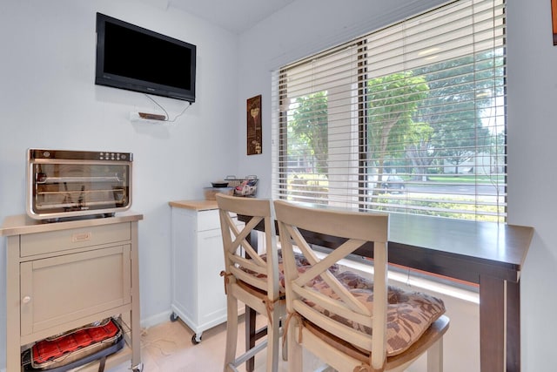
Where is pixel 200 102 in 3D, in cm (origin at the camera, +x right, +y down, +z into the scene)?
(-71, -76, 239)

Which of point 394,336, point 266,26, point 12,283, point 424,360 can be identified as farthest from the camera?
point 266,26

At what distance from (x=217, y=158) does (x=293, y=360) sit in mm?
1905

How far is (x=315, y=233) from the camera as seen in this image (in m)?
1.07

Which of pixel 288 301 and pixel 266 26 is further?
pixel 266 26

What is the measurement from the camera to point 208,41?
2449mm

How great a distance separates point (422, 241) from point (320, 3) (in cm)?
190

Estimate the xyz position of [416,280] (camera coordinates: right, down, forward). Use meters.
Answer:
(0.79, 0.54, 1.52)

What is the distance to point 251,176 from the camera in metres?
2.57

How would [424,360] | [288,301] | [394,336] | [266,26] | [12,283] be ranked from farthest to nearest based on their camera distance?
[266,26] > [424,360] > [12,283] > [288,301] > [394,336]

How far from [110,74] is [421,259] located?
2.19 m

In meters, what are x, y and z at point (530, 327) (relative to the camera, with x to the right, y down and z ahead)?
(1.10, 0.62, 1.15)

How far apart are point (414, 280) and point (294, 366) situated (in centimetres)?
90

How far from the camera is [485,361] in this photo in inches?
29.5

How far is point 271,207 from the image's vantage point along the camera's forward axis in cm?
106

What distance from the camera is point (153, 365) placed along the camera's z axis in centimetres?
166

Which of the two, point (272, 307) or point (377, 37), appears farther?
point (377, 37)

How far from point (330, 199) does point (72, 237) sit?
159cm

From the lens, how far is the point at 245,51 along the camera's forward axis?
2615 mm

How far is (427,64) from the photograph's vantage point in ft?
4.85

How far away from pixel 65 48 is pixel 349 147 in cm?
201

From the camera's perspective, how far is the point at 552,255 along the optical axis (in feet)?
3.62

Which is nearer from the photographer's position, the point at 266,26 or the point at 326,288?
the point at 326,288
